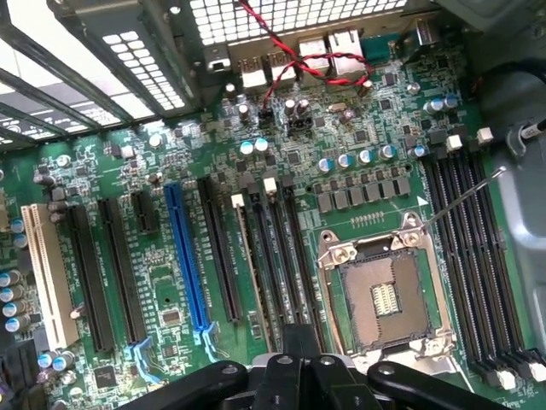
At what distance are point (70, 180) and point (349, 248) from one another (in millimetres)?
181

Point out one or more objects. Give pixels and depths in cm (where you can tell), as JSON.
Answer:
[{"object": "open socket", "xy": [386, 299], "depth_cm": 21.6}, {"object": "thin metal lever", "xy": [461, 199]}, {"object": "white latch", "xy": [238, 201], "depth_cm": 19.4}]

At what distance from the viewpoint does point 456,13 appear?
0.559ft

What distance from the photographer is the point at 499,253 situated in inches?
8.48

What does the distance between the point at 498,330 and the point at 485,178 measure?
0.098 meters

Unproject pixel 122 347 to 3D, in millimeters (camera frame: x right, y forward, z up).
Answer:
(-94, 208, -86)

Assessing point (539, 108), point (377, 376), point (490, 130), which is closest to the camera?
point (377, 376)

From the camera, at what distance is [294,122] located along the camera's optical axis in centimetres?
20.7

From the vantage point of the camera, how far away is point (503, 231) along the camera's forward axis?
21.9 centimetres

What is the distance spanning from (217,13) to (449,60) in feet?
0.523

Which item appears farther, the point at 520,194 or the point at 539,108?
the point at 520,194

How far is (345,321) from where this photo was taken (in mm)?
213

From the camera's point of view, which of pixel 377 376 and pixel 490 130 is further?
pixel 490 130

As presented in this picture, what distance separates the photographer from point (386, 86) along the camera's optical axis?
0.220 m

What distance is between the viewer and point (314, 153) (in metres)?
0.217

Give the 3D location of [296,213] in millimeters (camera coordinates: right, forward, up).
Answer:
(15, 210, -3)

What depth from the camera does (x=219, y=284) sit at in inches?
7.96

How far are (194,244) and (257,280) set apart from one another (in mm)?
45
